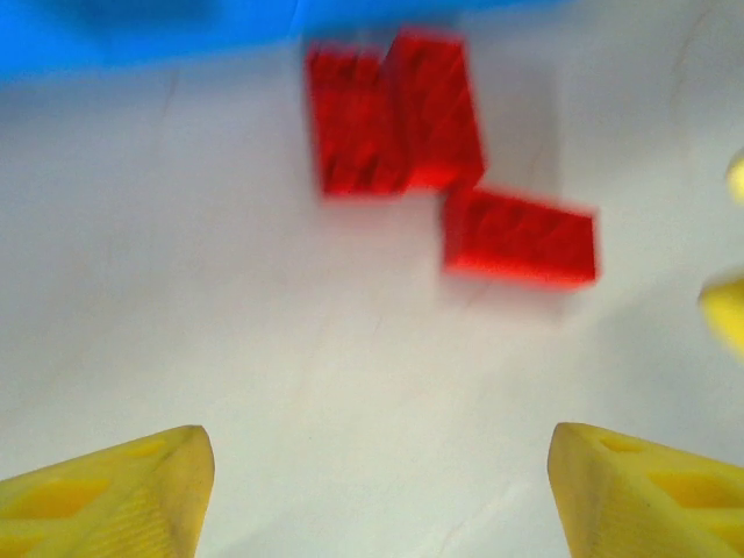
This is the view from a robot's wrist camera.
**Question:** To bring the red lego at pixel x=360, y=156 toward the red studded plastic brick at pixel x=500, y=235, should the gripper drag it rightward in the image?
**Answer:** Yes.

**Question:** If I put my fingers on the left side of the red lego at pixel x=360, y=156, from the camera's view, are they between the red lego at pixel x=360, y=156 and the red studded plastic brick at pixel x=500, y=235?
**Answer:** No.

